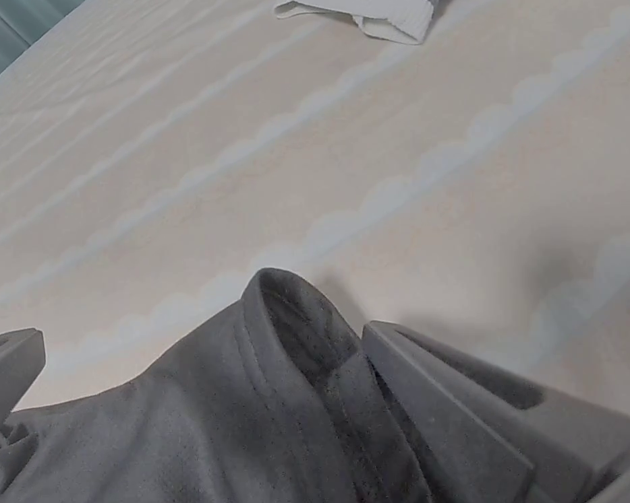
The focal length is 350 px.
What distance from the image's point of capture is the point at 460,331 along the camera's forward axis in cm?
12.8

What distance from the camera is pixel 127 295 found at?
179mm

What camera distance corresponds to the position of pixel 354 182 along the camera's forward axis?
0.542ft

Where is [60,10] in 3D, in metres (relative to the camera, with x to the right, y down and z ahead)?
(-0.986, -0.958, 0.925)

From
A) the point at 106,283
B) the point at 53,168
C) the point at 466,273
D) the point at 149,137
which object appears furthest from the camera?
the point at 53,168

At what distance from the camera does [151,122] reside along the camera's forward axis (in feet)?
0.806

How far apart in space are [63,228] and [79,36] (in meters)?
0.567

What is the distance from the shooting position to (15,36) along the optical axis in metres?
0.912

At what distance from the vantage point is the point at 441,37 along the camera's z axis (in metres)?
0.182

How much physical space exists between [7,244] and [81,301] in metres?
0.155

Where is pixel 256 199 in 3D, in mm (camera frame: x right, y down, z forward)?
(-29, -26, 180)

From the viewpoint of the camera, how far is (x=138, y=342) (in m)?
0.164

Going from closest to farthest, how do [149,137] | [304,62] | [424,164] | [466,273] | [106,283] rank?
[466,273], [424,164], [106,283], [304,62], [149,137]

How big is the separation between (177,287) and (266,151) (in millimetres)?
89

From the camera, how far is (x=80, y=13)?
0.635 m

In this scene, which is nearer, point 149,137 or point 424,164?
point 424,164

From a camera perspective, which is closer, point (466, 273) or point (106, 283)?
point (466, 273)

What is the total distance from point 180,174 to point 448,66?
0.170 metres

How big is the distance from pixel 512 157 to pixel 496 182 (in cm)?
1.4

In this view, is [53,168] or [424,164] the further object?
[53,168]

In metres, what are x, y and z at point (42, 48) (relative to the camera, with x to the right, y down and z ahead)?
(-0.716, -0.533, 0.636)

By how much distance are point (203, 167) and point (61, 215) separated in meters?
0.141

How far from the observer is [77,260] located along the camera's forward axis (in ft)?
0.672
